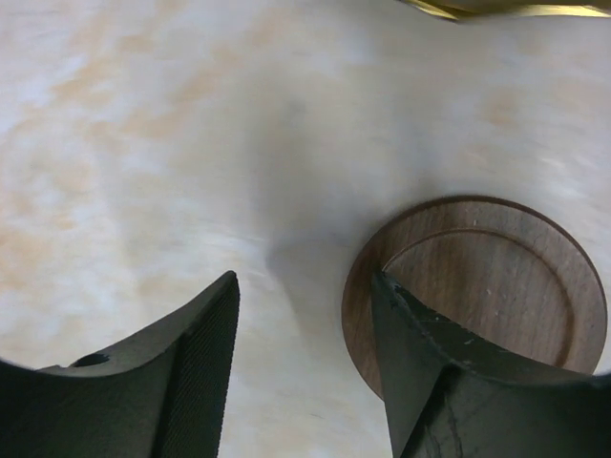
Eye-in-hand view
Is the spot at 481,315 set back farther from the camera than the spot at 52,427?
Yes.
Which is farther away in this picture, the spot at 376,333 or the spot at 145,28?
spot at 145,28
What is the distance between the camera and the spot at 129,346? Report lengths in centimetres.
8.3
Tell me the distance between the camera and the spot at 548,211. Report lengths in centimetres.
14.1
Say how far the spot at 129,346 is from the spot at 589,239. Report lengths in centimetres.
14.6
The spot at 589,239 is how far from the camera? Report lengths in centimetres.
14.0
